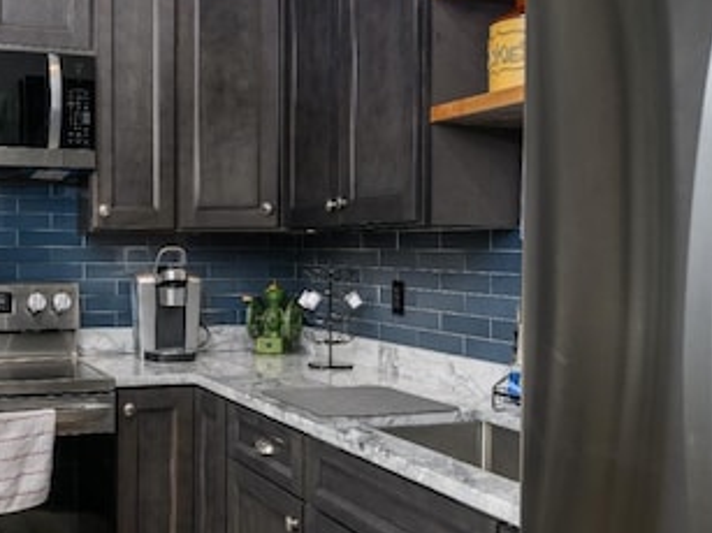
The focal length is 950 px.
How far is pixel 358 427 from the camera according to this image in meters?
2.13

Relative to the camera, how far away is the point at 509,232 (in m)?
2.60

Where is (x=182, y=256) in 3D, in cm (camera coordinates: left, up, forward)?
(66, 4, 355)

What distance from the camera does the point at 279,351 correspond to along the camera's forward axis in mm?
3475

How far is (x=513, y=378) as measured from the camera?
2372mm

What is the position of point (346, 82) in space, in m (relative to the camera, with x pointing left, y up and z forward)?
(0.03, 0.54, 2.77)

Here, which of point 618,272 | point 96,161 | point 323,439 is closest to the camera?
point 618,272

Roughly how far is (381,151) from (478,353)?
24.4 inches

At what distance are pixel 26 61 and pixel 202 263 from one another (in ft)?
3.49

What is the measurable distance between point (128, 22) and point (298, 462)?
1679 mm

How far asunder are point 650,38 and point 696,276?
25 centimetres

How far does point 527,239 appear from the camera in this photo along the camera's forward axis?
114 centimetres

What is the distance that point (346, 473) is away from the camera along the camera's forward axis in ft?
6.83

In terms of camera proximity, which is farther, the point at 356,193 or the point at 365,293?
the point at 365,293

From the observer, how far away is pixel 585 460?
1015mm

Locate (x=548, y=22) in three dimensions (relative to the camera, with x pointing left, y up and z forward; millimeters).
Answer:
(-211, 273, 1097)

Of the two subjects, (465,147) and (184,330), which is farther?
(184,330)

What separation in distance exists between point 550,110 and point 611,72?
0.39 feet

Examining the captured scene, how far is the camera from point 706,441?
0.81m

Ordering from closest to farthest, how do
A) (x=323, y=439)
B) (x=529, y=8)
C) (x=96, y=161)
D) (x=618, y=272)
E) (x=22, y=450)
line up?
1. (x=618, y=272)
2. (x=529, y=8)
3. (x=323, y=439)
4. (x=22, y=450)
5. (x=96, y=161)

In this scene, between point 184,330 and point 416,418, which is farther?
point 184,330

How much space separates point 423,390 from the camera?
278cm

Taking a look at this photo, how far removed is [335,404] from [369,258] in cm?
94
